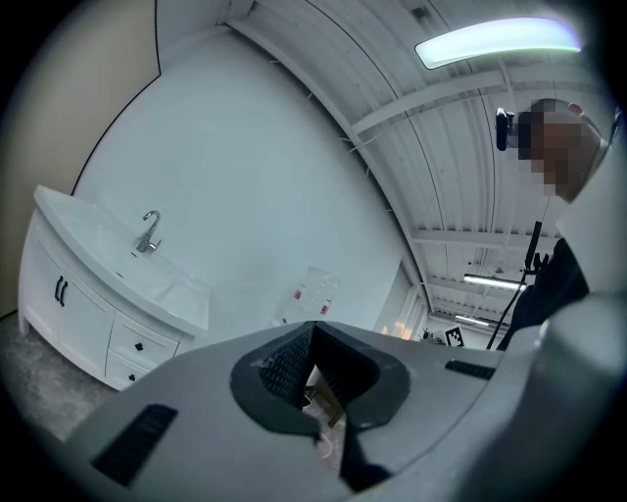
Determine whether pixel x=246, y=299 is positioned farther from the camera than pixel x=406, y=136. Return a boolean. false
I want to know how far pixel x=269, y=197 is from the camera. Measure in cm. 107.8cm
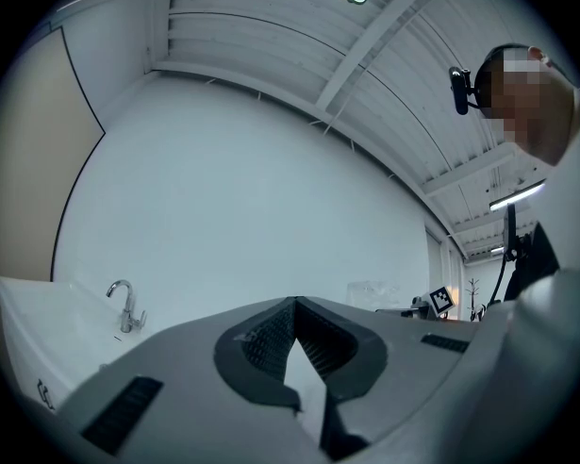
Determine whether pixel x=225, y=166 is positioned farther from the camera than pixel x=294, y=168. Return a boolean. false
I want to know how far pixel x=405, y=120 is from the camera. Measure in cm. 100.9cm
